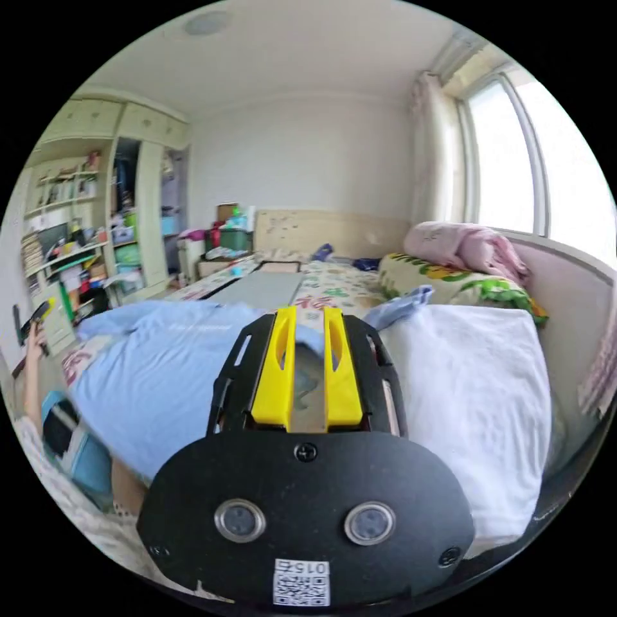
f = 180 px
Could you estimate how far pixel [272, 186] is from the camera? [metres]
2.032 metres
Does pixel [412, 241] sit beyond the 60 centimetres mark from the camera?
yep
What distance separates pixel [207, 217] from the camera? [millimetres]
2233 millimetres
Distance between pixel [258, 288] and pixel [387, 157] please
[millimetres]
2352 millimetres
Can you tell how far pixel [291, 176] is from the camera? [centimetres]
196.2 centimetres
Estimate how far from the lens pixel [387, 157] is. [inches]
66.4 inches
